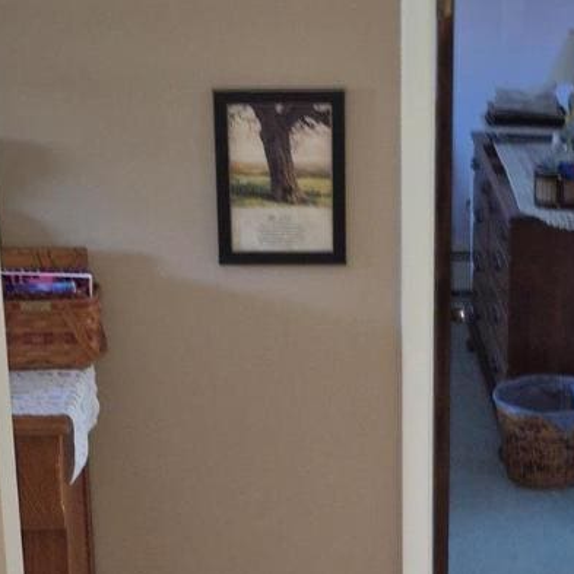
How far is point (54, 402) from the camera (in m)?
2.740
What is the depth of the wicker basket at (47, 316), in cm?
279.5
